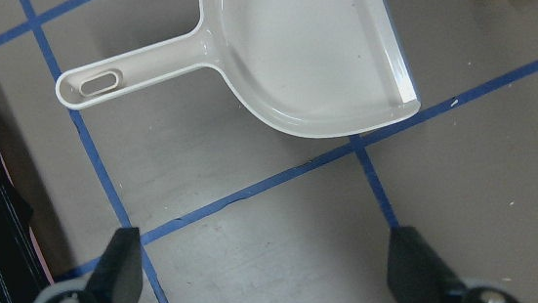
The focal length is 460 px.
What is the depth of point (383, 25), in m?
0.422
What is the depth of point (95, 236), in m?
0.457
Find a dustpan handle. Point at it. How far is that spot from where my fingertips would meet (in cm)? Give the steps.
Where the fingertips would meet: at (266, 234), depth ≈ 15.9 cm
Dustpan handle: at (94, 83), depth ≈ 36.1 cm
Forward = object depth - fingertip depth = 36.1 - 15.9 = 20.2 cm
Right of the fingertips ≈ -12.2 cm
Down from the fingertips ≈ -7.1 cm
Distance = sqrt(forward^2 + right^2 + down^2) = sqrt(20.2^2 + (-12.2)^2 + (-7.1)^2) = 24.6 cm
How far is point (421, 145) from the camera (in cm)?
43.2
